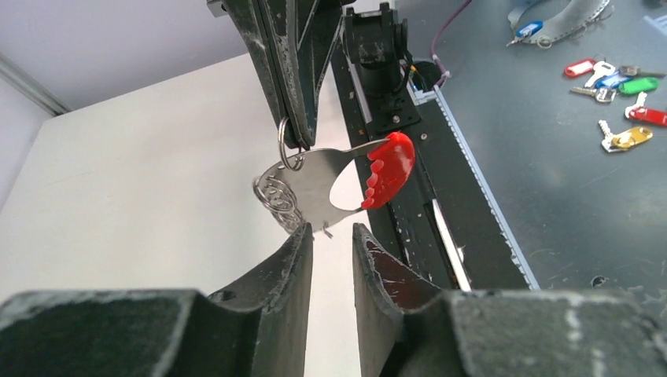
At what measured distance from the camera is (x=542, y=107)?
48.7 centimetres

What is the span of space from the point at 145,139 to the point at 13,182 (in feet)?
1.016

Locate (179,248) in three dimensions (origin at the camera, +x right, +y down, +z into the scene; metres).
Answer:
(-0.237, 0.089, 0.512)

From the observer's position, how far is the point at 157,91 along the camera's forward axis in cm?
75.2

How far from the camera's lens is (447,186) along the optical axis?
455 millimetres

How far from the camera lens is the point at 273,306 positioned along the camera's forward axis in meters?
0.062

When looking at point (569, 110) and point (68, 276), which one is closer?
point (569, 110)

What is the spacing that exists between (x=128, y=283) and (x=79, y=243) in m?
0.140

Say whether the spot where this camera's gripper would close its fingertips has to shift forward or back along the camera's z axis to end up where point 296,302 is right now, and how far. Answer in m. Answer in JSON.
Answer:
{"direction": "back", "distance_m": 0.065}

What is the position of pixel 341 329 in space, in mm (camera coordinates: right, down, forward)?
(8, 165, 398)

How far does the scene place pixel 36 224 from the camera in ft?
2.028

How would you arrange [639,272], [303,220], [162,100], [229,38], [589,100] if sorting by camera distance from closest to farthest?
1. [303,220]
2. [639,272]
3. [589,100]
4. [162,100]
5. [229,38]

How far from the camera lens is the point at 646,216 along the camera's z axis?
37.7 centimetres

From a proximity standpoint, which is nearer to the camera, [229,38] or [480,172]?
[480,172]

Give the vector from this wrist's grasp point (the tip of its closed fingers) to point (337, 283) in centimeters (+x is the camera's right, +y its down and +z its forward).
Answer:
(0.4, 10.1, 28.0)

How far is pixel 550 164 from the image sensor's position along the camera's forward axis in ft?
1.435

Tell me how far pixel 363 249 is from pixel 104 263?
57.4 centimetres

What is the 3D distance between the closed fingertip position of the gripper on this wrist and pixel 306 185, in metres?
0.026

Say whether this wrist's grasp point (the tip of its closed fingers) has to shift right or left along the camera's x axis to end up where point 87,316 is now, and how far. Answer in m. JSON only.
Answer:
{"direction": "left", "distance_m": 0.023}

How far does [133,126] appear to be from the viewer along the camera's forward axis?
2.314ft

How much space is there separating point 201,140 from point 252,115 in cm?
10.5

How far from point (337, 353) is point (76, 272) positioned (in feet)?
1.464

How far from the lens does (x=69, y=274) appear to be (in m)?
0.536

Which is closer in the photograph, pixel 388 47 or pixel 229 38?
pixel 388 47

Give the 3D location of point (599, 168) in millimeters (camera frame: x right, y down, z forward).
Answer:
(331, -27, 419)

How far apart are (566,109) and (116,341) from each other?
579 millimetres

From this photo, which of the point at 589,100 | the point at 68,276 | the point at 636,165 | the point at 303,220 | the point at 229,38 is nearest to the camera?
the point at 303,220
